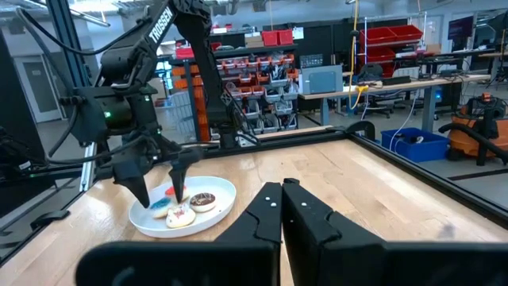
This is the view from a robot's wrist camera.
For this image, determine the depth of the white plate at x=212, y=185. The camera is 0.537 metres from the white plate.
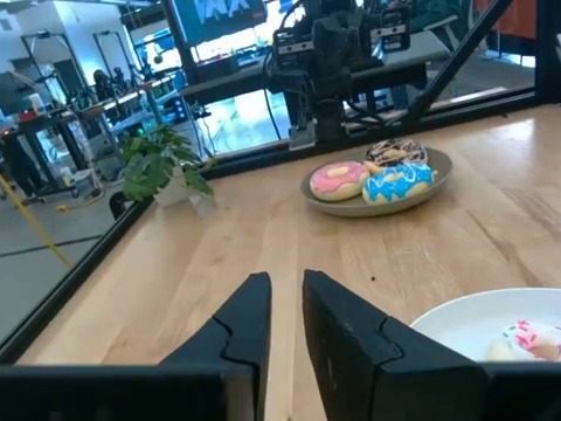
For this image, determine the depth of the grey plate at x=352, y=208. The camera is 0.440 metres from the grey plate at x=352, y=208.
